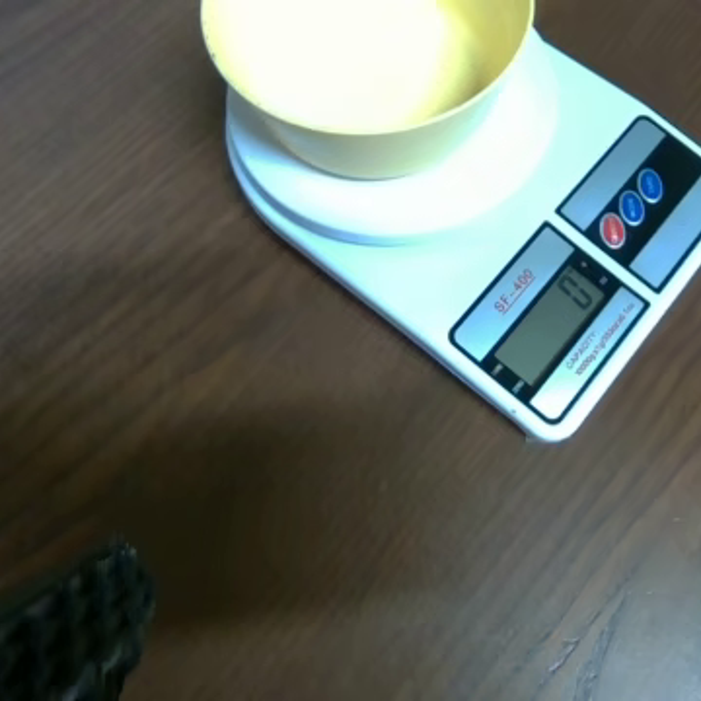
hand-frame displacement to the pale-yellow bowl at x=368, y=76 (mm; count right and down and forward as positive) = (-29, -59, 215)
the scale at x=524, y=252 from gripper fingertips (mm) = 185
